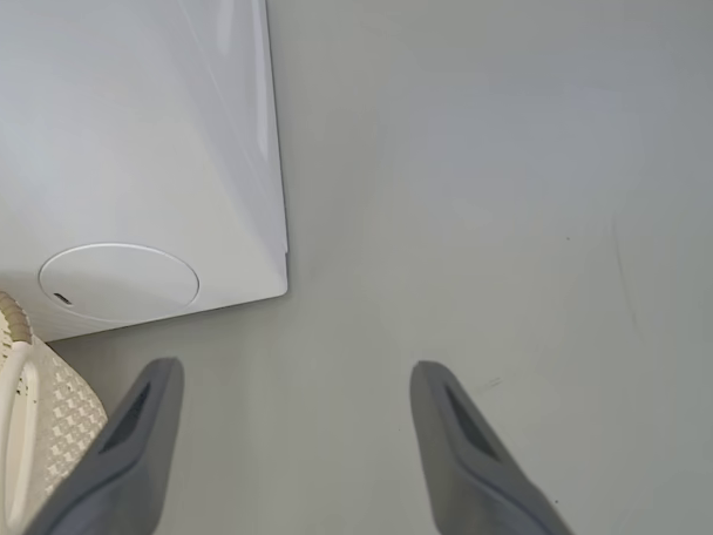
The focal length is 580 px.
**Question:** Under 20 centimetres from the camera, pixel (6, 208)? (Y/N)
**Answer:** N.

**Question:** So is the round white cover at (120, 280) further from the camera than 15 centimetres, would you say? (Y/N)
**Answer:** Y.

**Question:** In this picture, how far from the camera is pixel (123, 11), in centimetres? Reply in plain English.
**Answer:** Close to 21.0 centimetres.

**Question:** Work out how far pixel (48, 75) is from the round white cover at (120, 280). (Unit: centimetres) Reply in plain English.
**Answer:** Roughly 16.5 centimetres in a straight line.

